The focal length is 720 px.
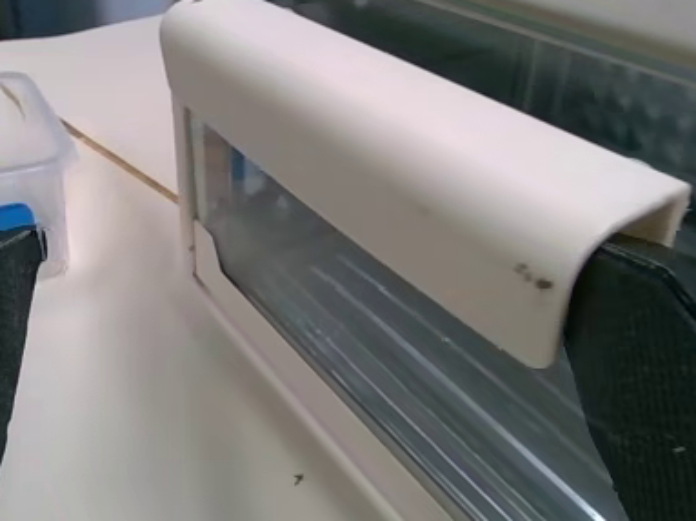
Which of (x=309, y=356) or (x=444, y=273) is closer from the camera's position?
(x=444, y=273)

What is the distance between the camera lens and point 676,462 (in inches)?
2.93

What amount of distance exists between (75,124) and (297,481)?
1.049ft

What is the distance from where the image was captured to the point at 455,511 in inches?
7.83

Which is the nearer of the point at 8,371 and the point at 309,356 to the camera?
the point at 8,371

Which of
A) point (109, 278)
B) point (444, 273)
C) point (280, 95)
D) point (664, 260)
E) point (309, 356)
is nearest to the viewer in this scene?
point (664, 260)

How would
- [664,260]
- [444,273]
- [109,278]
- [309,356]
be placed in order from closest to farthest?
1. [664,260]
2. [444,273]
3. [309,356]
4. [109,278]

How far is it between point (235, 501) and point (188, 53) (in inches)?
5.93

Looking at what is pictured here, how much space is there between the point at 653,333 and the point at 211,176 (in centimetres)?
21.4

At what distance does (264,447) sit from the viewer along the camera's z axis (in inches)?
10.26

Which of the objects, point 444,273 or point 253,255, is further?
point 253,255

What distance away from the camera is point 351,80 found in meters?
0.128

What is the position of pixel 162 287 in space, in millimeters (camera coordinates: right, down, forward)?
(-89, 13, 337)

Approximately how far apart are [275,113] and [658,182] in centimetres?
7.0

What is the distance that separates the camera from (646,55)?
0.423 feet

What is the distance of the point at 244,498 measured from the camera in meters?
0.243

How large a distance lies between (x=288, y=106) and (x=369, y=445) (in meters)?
0.121

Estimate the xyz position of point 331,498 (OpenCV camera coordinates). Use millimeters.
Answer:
(-6, 78, 245)

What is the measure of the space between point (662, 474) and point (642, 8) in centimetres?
8.0

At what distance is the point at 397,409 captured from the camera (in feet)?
0.758

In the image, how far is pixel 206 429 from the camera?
0.267 metres

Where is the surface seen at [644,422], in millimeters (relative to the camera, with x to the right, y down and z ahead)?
(30, 16, 79)

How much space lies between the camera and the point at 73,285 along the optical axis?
0.336 m
